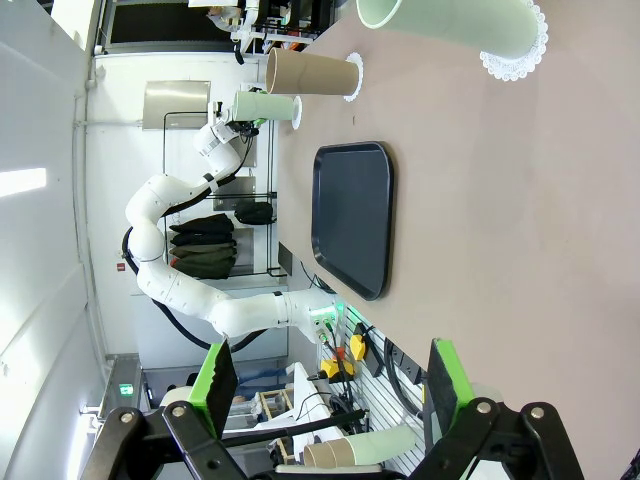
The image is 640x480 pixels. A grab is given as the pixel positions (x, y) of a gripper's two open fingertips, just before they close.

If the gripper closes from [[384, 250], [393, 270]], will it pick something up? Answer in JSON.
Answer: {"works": true}

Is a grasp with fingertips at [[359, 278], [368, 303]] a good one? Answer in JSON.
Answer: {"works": false, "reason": "off_balance"}

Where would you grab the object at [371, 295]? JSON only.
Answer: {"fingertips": [[362, 304], [365, 276]]}

